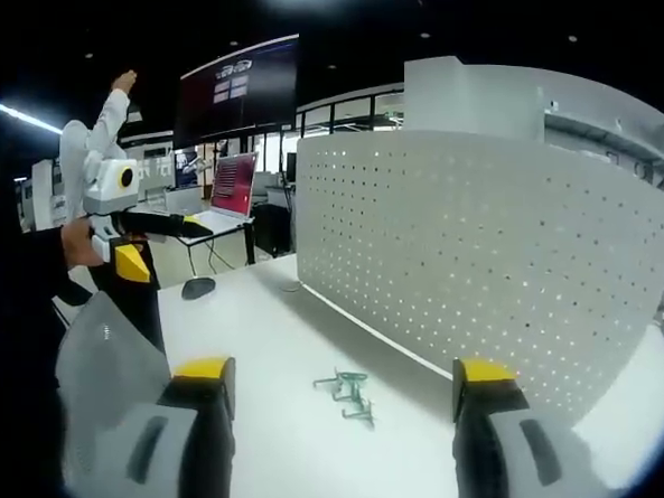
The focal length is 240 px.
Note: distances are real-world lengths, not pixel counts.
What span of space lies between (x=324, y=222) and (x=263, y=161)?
195.11 inches

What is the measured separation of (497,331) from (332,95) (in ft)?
16.279

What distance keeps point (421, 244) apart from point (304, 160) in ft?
1.057

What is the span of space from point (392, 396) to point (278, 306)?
1.069 ft

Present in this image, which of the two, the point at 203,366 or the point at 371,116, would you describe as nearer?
the point at 203,366

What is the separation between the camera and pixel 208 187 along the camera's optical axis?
4274 millimetres

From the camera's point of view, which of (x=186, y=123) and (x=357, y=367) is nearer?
(x=357, y=367)

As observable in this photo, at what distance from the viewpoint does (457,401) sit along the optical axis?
76mm

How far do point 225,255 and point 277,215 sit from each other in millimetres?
824

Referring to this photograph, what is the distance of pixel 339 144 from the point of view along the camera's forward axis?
0.408m

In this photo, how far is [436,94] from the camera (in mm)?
2173

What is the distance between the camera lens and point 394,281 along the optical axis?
14.96 inches

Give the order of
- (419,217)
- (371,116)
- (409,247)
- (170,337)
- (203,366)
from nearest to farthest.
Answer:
(203,366)
(419,217)
(409,247)
(170,337)
(371,116)

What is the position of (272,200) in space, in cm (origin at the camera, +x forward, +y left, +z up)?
(307.7, 79.9, 64.7)

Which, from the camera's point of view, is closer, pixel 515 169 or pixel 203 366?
pixel 203 366

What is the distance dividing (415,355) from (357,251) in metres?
0.220

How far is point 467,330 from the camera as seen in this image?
28.8 centimetres

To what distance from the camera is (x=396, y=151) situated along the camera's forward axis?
1.054ft

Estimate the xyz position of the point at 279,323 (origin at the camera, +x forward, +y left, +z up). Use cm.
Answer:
(46.8, 11.0, -15.6)

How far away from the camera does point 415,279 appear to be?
13.62 inches

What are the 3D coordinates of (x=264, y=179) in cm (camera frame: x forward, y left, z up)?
(378.0, 114.0, 117.3)

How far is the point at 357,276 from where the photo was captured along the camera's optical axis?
447 millimetres

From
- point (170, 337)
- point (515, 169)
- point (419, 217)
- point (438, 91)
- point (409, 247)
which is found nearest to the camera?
point (515, 169)
